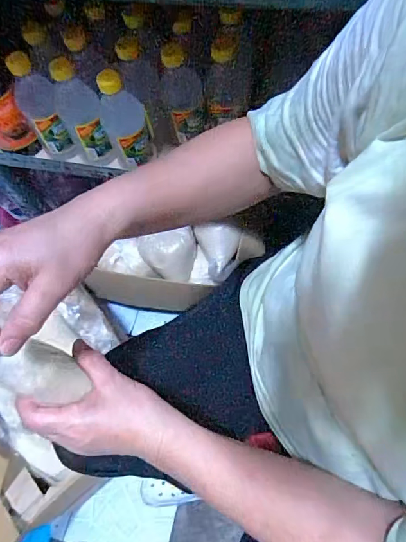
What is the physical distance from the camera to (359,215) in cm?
24.1

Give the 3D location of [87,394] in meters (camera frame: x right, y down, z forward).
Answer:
(-0.099, 0.104, 0.362)

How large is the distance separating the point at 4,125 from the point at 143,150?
0.220m

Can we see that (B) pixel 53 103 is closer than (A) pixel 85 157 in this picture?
Yes

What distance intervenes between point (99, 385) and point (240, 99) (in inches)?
16.77

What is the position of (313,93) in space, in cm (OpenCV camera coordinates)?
(8.2, -13.3, 28.5)

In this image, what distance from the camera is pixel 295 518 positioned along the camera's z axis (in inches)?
12.28

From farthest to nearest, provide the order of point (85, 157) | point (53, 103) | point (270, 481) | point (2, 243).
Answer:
point (85, 157) > point (53, 103) > point (270, 481) > point (2, 243)

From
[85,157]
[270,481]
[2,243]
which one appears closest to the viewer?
[2,243]

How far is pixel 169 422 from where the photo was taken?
36.0 cm

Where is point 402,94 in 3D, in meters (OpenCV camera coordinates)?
(0.109, -0.097, 0.207)

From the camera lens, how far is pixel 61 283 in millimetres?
283

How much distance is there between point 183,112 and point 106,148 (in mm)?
138

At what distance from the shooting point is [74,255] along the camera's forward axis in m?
0.288

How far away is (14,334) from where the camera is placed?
0.929 ft

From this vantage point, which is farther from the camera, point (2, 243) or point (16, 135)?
point (16, 135)

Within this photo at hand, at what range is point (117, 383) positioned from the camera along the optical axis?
37.0 centimetres

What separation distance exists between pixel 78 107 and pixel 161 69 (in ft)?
0.459

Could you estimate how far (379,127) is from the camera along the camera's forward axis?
0.746ft

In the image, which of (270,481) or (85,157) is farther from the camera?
(85,157)

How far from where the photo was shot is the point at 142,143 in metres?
0.595

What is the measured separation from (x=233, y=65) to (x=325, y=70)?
0.275 meters

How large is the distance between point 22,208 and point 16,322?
0.680 metres
